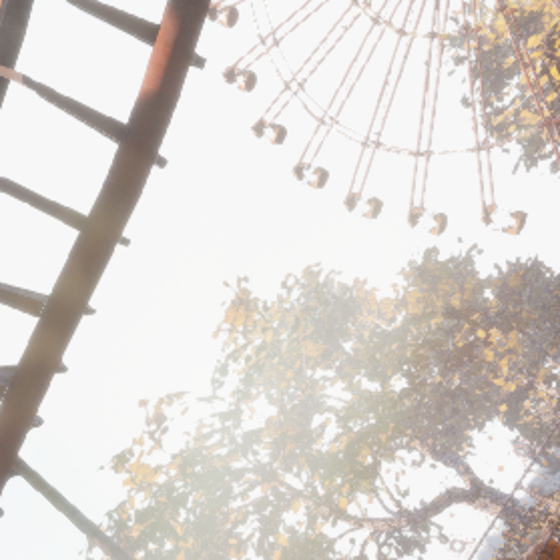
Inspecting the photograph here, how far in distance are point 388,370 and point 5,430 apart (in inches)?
1502

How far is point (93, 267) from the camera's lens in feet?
19.1

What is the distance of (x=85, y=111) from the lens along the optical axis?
5.65m

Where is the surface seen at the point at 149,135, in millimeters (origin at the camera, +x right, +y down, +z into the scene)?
(-1210, -1244, 5893)

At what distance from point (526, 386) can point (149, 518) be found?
48491mm

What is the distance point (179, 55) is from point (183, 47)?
0.24ft

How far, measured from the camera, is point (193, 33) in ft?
19.3

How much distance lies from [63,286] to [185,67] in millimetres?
2219

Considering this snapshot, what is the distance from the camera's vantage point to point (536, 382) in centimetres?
7225

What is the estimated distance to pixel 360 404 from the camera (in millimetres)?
48748

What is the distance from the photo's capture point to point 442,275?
77.2m

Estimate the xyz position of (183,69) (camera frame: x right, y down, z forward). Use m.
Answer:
(-0.90, -1.79, 5.92)

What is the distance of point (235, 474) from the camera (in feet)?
131

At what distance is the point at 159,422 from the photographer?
37.7 meters

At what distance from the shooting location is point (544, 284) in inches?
3214

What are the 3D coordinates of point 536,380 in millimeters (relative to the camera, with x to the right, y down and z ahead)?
(26743, 11395, 71893)

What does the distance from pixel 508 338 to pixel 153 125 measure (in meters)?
74.7
